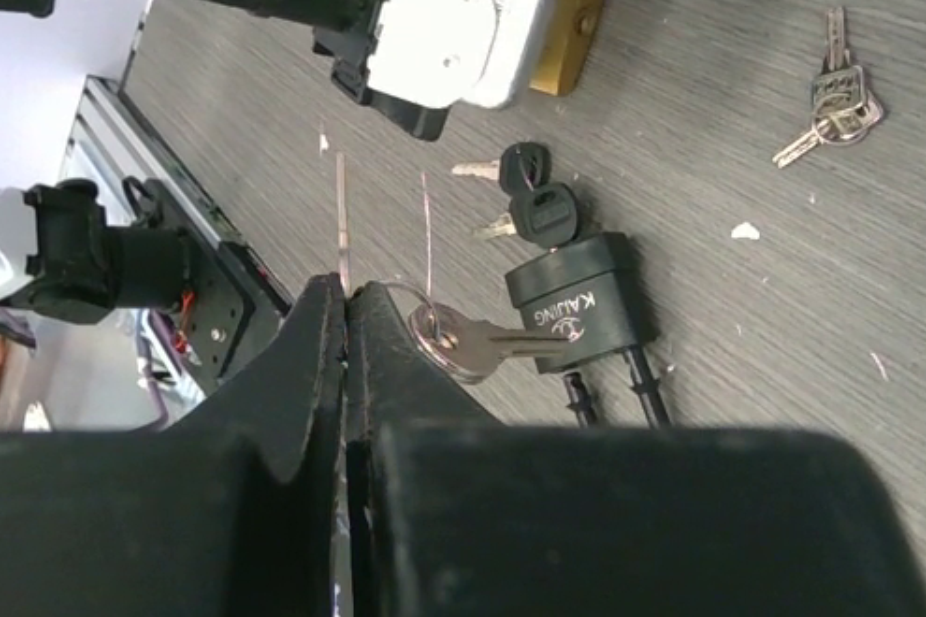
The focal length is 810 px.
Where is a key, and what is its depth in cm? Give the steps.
Pixel: (543, 210)
Opposite edges: (535, 189), (558, 248)
Span in pixels = √((558 - 535)² + (248 - 189)²) = 63 px
Actual span ≈ 2.9 cm
Distance = focal length × actual span / span in pixels = 810 × 2.9 / 63 = 37.3 cm
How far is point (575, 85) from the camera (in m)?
0.379
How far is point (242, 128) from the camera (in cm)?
60.7
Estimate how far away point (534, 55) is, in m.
0.244
